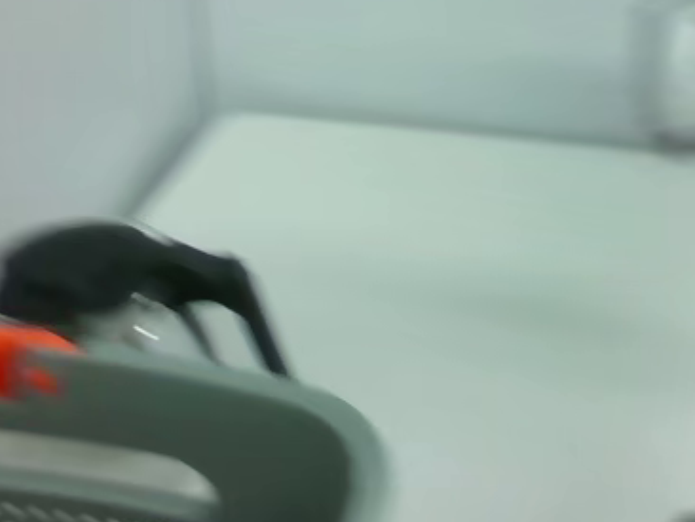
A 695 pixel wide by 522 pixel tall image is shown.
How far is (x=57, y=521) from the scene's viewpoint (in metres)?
0.413

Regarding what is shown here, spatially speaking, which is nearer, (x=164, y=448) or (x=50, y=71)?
(x=164, y=448)

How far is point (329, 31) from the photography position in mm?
855

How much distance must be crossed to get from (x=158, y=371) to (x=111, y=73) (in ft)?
1.258

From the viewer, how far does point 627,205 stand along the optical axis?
0.776 metres

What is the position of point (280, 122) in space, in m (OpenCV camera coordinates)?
(-0.053, -0.108, 0.897)

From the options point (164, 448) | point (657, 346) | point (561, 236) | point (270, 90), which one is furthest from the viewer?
point (270, 90)

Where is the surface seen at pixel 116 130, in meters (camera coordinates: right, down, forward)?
(-0.144, -0.082, 0.722)

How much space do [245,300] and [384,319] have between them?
16.6cm

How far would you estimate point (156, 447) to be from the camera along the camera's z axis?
0.380m

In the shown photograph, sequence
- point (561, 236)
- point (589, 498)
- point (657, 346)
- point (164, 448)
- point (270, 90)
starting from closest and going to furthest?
point (164, 448) → point (589, 498) → point (657, 346) → point (561, 236) → point (270, 90)

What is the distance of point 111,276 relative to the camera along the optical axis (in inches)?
21.10

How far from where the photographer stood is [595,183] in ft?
2.634

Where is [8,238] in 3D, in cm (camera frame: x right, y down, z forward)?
(-17.8, -1.2, 61.2)

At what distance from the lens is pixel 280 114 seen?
908 mm

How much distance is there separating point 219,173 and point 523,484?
0.361m

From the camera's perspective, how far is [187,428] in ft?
1.213

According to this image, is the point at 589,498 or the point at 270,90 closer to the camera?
the point at 589,498

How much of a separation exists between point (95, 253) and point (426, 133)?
37.9 cm

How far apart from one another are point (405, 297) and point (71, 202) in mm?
206

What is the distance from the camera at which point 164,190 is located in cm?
81.0

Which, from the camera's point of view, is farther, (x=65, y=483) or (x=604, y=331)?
(x=604, y=331)

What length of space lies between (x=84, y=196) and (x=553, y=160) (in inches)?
13.30
